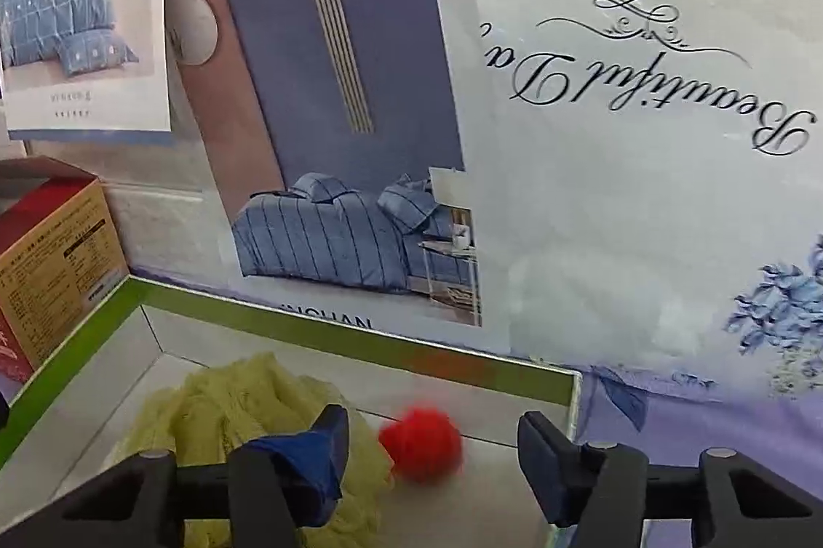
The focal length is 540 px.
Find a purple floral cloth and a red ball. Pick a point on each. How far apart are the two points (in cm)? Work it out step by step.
Purple floral cloth: pixel (765, 437), depth: about 26.4 cm
Red ball: pixel (421, 444), depth: about 26.2 cm
Offset in the image plane: about 19.7 cm
Depth offset = 26.4 - 26.2 = 0.2 cm
Straight-line distance = sqrt(offset in the image plane^2 + depth offset^2) = sqrt(19.7^2 + 0.2^2) = 19.7 cm
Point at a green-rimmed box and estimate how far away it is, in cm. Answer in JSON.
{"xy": [37, 388], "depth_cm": 23.8}
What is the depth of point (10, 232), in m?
0.279
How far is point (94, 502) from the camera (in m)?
0.066
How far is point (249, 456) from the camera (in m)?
0.088
